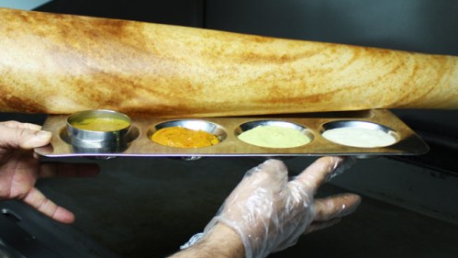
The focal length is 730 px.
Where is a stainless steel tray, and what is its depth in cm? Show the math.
Location: (237, 145)
Edge pixels: (36, 151), (416, 134)
Span in the image = sqrt((416 - 36)**2 + (151 - 134)**2) = 380 px
Real span ~ 34.8 cm
Distance = focal length * real span / span in the image = 730 * 34.8 / 380 = 66.9 cm
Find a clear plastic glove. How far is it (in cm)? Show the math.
Location: (282, 206)
Edge pixels: (188, 242), (351, 162)
Span in the image = sqrt((351 - 188)**2 + (242 - 162)**2) = 182 px
Real span ~ 15.7 cm
Distance = focal length * real span / span in the image = 730 * 15.7 / 182 = 63.0 cm
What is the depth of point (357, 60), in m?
0.744
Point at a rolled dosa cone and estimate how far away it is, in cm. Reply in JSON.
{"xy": [187, 68], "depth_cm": 71.9}
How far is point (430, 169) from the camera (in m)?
0.955
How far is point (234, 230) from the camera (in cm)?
59.9
